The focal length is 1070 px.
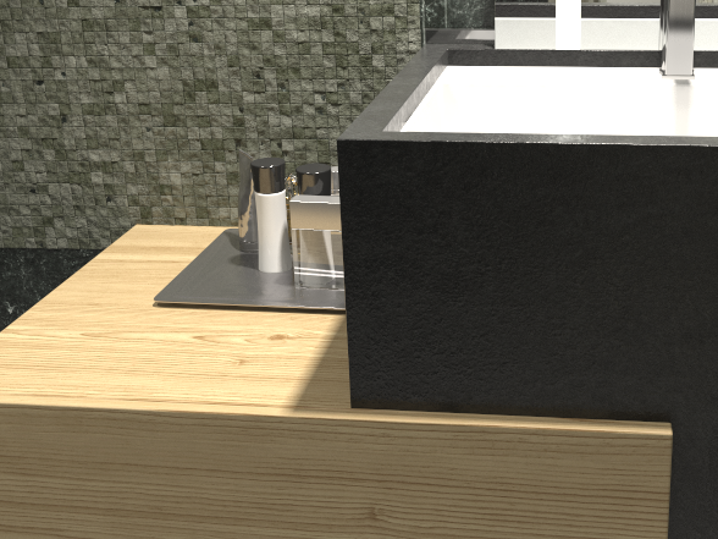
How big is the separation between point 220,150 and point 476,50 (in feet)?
1.60

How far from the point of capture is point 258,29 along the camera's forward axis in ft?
5.76

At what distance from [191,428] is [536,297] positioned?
0.44m

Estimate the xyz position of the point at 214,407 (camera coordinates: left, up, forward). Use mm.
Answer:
(167, -160, 1285)

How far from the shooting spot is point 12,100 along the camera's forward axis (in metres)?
1.90

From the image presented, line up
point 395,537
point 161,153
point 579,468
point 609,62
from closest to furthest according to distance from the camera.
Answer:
point 579,468 < point 395,537 < point 609,62 < point 161,153

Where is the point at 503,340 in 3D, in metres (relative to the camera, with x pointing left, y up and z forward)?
(-0.16, -0.08, 1.19)

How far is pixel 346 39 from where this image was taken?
173cm

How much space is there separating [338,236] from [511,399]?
62.7 ft

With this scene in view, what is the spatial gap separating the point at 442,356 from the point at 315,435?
176 millimetres

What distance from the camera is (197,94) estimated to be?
5.97 ft

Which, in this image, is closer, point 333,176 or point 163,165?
point 333,176

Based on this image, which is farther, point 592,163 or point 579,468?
point 579,468

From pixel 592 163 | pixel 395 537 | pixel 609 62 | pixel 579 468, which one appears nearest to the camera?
pixel 592 163

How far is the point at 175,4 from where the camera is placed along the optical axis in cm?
177

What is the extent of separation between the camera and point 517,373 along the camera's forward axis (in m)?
1.20

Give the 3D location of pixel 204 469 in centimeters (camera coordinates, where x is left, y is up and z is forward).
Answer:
(18, -23, 131)

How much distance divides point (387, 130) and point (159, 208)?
0.80 meters

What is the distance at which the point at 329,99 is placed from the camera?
177cm

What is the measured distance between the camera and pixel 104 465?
1.33 metres

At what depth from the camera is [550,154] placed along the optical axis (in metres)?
1.10

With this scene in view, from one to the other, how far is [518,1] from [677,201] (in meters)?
0.62

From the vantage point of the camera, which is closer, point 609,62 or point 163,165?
point 609,62
